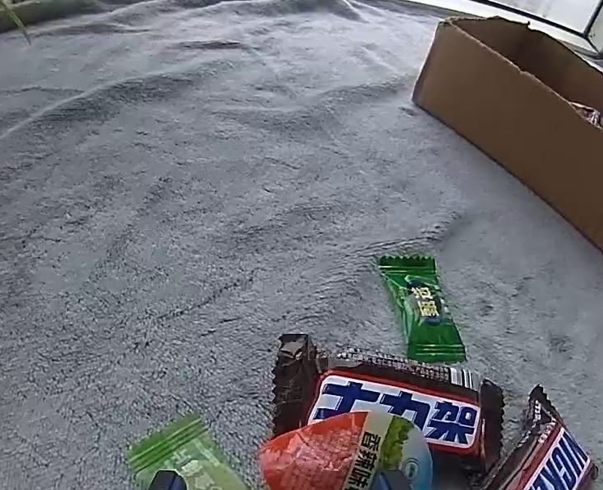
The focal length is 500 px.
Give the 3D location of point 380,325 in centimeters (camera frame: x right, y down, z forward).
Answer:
(2.9, 2.9, 18.1)

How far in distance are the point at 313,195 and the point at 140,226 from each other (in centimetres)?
7.7

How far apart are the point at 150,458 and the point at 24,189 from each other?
13.3cm

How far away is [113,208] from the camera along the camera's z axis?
0.194 m

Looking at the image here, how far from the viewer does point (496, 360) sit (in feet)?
0.595

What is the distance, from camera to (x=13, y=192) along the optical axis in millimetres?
189

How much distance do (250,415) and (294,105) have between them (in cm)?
19.2

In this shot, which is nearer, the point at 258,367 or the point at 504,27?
the point at 258,367

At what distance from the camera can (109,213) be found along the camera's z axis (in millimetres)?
191

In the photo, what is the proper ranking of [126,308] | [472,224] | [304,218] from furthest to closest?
[472,224] > [304,218] > [126,308]

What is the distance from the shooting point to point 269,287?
18.1cm

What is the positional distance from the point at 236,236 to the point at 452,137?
17.6cm

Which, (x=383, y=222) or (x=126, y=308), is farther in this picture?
(x=383, y=222)

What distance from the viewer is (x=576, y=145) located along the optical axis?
250 millimetres

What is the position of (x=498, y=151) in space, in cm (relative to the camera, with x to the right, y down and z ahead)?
(12.0, -6.2, 29.3)

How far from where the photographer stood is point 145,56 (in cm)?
30.0

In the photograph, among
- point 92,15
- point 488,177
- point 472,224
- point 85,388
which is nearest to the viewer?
point 85,388

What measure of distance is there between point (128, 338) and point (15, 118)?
0.155m

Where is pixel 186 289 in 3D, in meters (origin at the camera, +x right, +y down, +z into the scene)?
(-0.040, 0.015, 0.172)

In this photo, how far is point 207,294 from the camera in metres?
0.172

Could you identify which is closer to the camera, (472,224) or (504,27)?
(472,224)

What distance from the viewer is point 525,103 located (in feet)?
0.866
